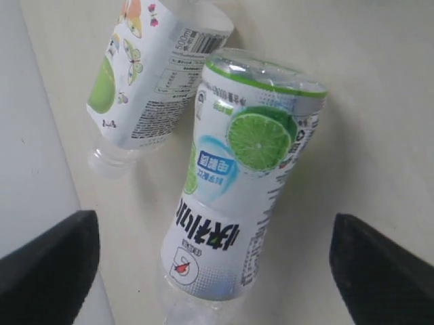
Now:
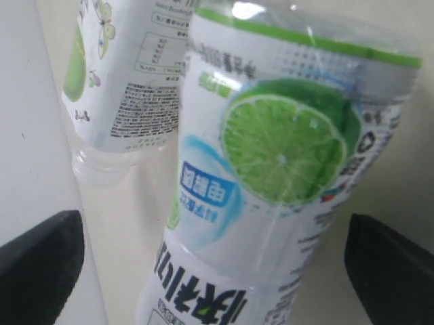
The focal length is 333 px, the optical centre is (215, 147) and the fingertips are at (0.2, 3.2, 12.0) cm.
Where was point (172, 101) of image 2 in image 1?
[174, 111]
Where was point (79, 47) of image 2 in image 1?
[108, 75]
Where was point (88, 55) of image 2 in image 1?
[118, 82]
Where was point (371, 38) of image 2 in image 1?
[299, 84]
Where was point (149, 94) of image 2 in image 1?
[161, 107]
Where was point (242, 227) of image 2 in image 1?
[237, 186]
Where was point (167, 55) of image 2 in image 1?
[175, 81]
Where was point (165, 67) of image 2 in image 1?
[174, 89]
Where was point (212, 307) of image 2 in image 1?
[219, 237]
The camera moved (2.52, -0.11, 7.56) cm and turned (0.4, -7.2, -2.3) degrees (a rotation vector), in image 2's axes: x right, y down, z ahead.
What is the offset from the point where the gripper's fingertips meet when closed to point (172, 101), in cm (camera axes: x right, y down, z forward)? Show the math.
Same point in image 1: (174, 111)
Lens distortion: small
Without the rotation = (174, 111) rotated by (-0.4, 7.2, 2.3) degrees = (217, 113)
Disparity in x = 217 - 172 = 45 px
Pixels from centre = 217 - 215 = 2 px
Depth = (focal length · move right - pixels from centre · move ahead) / disparity = (333 · 2.52 - 2 · 7.56) / 45 = (839.16 - 15.12) / 45 = 824.04 / 45 = 18.3 cm
Right of the camera = (x - centre x) · depth / focal length = (172 - 215) · 18.3 / 333 = -2.4 cm
Down from the camera = (y - centre y) · depth / focal length = (101 - 147) · 18.3 / 333 = -2.5 cm
Offset = (right, down, depth) - fingertips = (-2.4, -2.5, 18.3) - (0.2, 3.2, 12.0) = (-2.6, -5.7, 6.3) cm
Between the fingers? no
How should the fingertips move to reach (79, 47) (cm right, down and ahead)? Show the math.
Same point in image 1: (108, 75)
Lens distortion: small
Without the rotation = (108, 75) rotated by (-0.4, 7.2, 2.3) degrees = (156, 76)
Disparity in x = 156 - 79 = 77 px
Pixels from centre = 156 - 215 = -59 px
Depth = (focal length · move right - pixels from centre · move ahead) / disparity = (333 · 2.52 - (-59) · 7.56) / 77 = (839.16 - (-446.04)) / 77 = 1285.2 / 77 = 16.7 cm
Right of the camera = (x - centre x) · depth / focal length = (79 - 215) · 16.7 / 333 = -6.8 cm
Down from the camera = (y - centre y) · depth / focal length = (47 - 147) · 16.7 / 333 = -5.0 cm
Offset = (right, down, depth) - fingertips = (-6.8, -5.0, 16.7) - (0.2, 3.2, 12.0) = (-7.0, -8.2, 4.7) cm
Between the fingers? no
